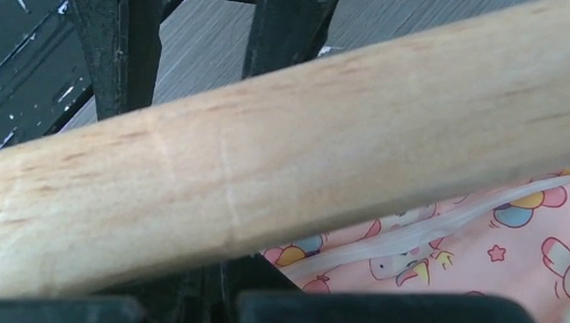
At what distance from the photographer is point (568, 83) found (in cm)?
7.1

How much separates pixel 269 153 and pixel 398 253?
0.25m

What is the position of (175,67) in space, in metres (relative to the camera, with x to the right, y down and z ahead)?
(-0.080, -0.068, 0.346)

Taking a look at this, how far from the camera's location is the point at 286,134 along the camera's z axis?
0.222 ft

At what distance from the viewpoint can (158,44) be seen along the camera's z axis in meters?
0.16

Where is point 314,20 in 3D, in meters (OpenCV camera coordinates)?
(0.007, -0.034, 0.120)

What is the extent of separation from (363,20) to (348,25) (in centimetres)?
1.1

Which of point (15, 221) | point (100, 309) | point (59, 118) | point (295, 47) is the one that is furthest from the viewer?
point (59, 118)

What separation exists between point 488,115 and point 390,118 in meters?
0.01

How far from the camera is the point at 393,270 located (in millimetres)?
300

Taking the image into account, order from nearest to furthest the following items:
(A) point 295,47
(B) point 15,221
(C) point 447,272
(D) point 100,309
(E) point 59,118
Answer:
(D) point 100,309, (B) point 15,221, (A) point 295,47, (C) point 447,272, (E) point 59,118

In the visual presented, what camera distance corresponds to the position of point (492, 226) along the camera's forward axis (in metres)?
0.30

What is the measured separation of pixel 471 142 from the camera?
0.07m

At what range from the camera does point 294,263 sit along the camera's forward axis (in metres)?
0.29

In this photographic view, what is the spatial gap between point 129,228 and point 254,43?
7.3cm

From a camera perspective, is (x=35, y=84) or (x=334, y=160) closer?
(x=334, y=160)

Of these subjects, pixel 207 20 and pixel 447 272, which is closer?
pixel 447 272

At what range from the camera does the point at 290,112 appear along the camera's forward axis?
68mm

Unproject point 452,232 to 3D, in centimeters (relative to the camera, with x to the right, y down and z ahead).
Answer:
(9.7, 4.2, 30.2)

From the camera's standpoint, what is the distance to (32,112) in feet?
1.10

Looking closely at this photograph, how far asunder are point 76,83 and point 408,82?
32.1 centimetres
